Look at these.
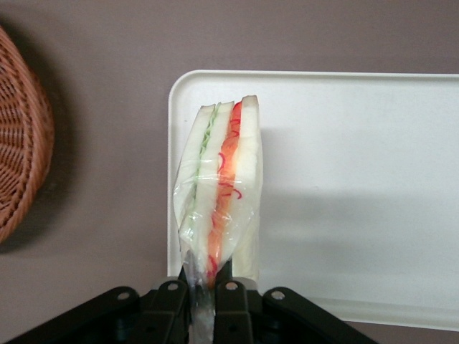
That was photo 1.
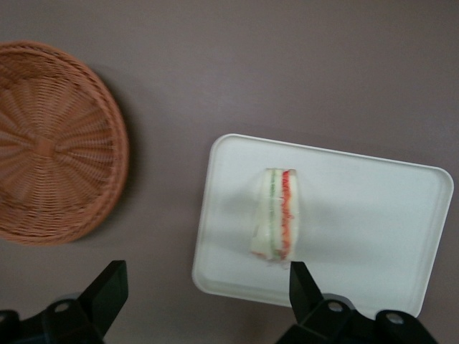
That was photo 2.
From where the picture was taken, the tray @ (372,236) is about 44.7 centimeters away.
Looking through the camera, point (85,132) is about 42.7 centimeters away.
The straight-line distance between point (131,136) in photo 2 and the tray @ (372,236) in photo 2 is 42.0 centimeters.
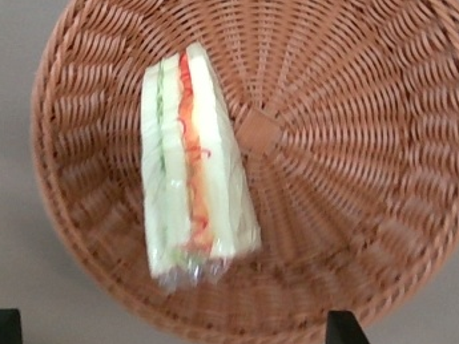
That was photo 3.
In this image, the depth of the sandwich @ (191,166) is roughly 28.7 centimeters.
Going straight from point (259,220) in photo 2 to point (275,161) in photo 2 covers 9.7 centimeters.
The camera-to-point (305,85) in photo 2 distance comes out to 42.4 centimeters.
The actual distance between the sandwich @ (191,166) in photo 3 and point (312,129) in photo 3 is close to 11.2 centimeters.
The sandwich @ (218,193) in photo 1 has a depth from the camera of 15.4 centimeters.
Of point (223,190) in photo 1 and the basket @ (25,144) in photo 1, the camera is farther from the basket @ (25,144) in photo 1.
